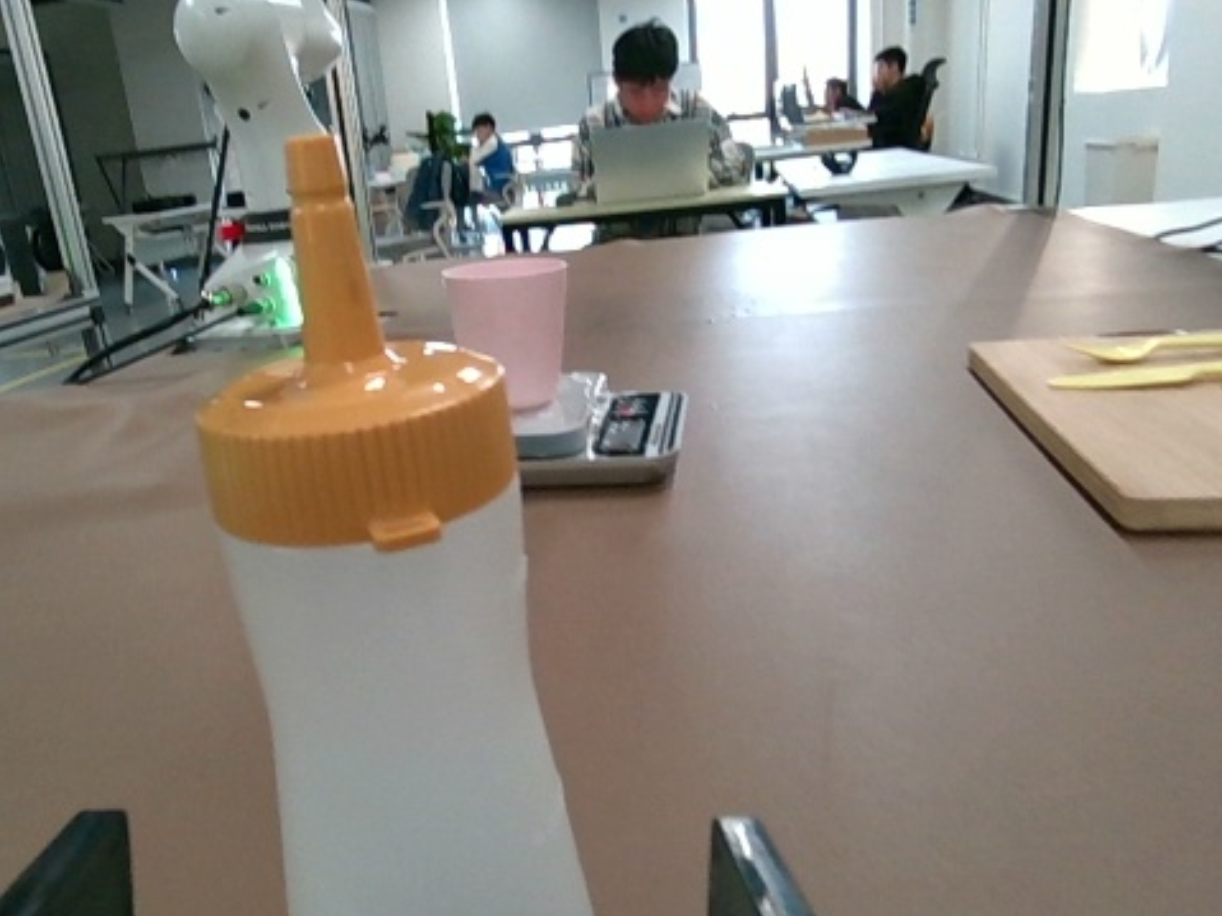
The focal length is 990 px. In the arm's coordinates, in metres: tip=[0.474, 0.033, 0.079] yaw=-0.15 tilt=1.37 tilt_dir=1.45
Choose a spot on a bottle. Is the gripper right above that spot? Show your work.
Bottle: pixel (399, 725)
Where the gripper would land: (428, 835)
Error right in the picture: about -0.001 m
Error up in the picture: about -0.009 m (as if seen from straight overhead; perspective puts the point's pixel above the landing spot)
Picture right, in the arm's axes = (cos(yaw), sin(yaw)) = (cos(-0.15), sin(-0.15)) = (0.989, -0.149)
Picture up, in the arm's axes = (-sin(yaw), cos(yaw)) = (0.149, 0.989)
Move = error right * picture right + error up * picture up = -0.001 * (0.989, -0.149) + (-0.009) * (0.149, 0.989) = (-0.002, -0.009) m
Target = tip + move = (0.474, 0.033) + (-0.002, -0.009) = (0.472, 0.024) m
Length of the move = sqrt((-0.002)^2 + (-0.009)^2) = 0.009 m
Lined up (within 0.02 m)? 0.009 < 0.02, so yes
